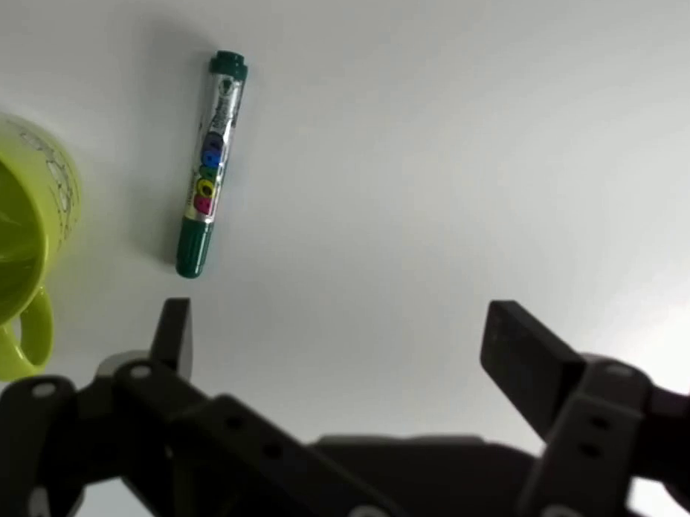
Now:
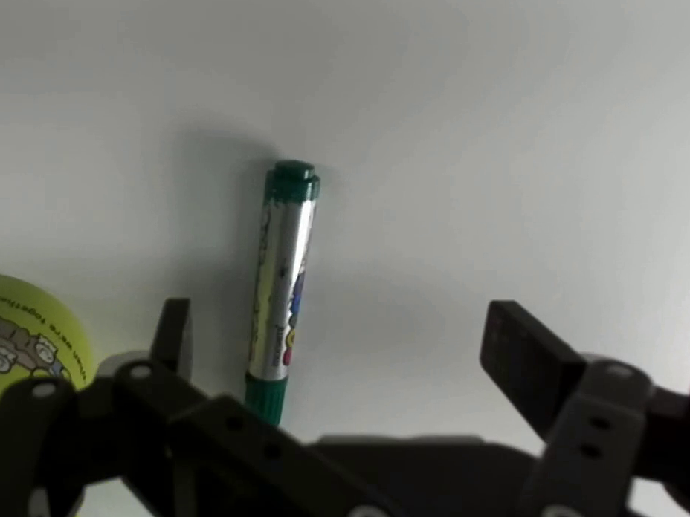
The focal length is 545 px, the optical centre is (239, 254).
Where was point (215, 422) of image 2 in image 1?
on the gripper
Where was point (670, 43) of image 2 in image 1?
[507, 25]
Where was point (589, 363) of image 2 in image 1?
on the gripper
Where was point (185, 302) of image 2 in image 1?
on the gripper
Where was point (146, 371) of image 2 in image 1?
on the gripper
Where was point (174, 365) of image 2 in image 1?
on the gripper
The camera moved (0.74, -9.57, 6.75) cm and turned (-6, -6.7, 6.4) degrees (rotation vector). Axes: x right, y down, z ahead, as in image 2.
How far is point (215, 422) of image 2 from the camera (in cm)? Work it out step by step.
In image 1: it moves with the camera, so can't triangulate
Depth by eye ≈ 9.2 cm
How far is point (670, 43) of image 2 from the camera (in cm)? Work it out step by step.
In image 1: (507, 25)
Lens distortion: small
Corrected for the turn = (507, 25) rotated by (6, 6.7, -6.4) degrees = (575, -101)
Disparity in y = -101 − 43 = -144 px
Pixels from centre = -101 − 254 = -355 px
Depth = (focal length × move down − pixels from centre × move ahead) / disparity = (545 × (-9.57) − (-355) × 6.75) / (-144) = (-5215.65 − (-2396.25)) / (-144) = -2819.4 / (-144) = 19.6 cm
